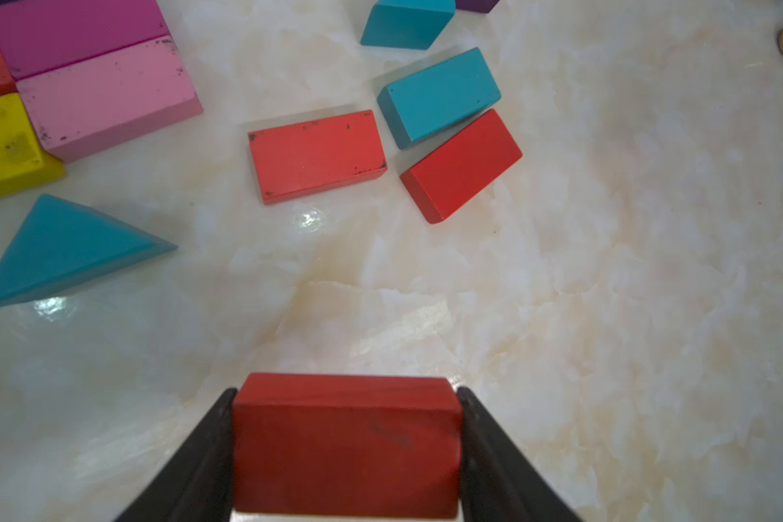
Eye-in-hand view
- Before I do anything, I need to know how wide the orange-red brick seen at [316, 156] is. Measure in centimetres. Leave out the unit.
= 3.0
- From the camera's point of view, is the dark red brick seen at [345, 444] or the orange-red brick seen at [316, 156] farther away?
= orange-red brick
- Determine the length of the orange-red brick seen at [316, 156]. Measure in centimetres. Leave out the unit.
= 5.9
- How far apart are the teal brick seen at [439, 94] and the dark red brick seen at [345, 444] in real space, point to point? Measure in centimetres. Leave out the unit.
= 14.8
- How big is the teal brick seen at [439, 94] along its longest side? Measure in centimetres. Leave out the unit.
= 6.3
